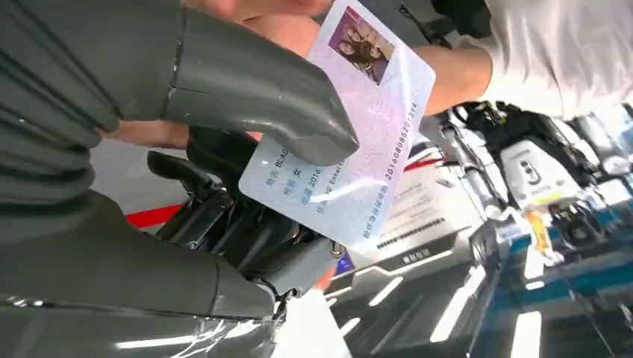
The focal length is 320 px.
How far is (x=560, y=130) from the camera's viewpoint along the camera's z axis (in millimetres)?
1461
